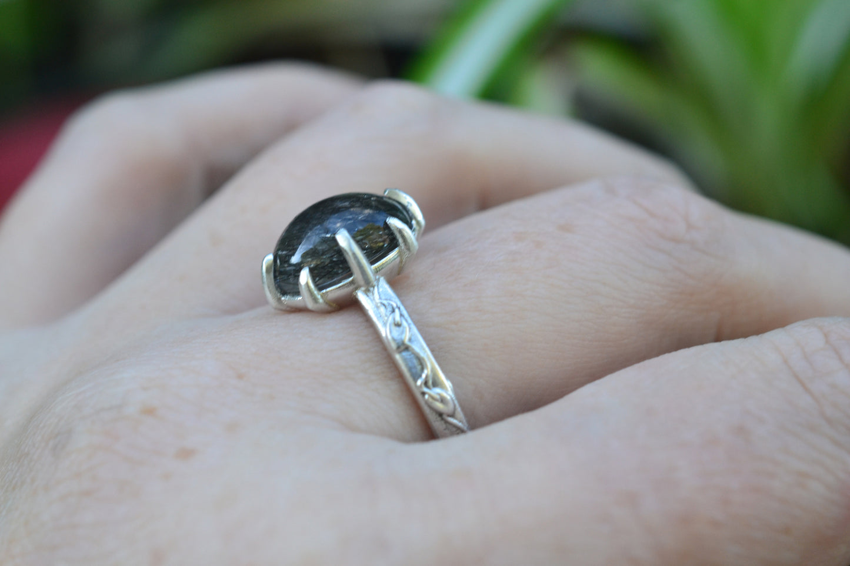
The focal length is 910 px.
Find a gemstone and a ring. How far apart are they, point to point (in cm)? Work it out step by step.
Gemstone: at (324, 244), depth ≈ 7.6 cm
Ring: at (361, 272), depth ≈ 7.6 cm
Offset in the image plane ≈ 0.4 cm
Depth offset = 7.6 − 7.6 = 0.0 cm
Straight-line distance = √(offset in the image plane² + depth offset²) = √(0.4² + 0.0²) = 0.4 cm
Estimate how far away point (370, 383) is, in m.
0.076
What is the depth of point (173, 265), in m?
0.094
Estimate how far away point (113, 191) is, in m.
0.108
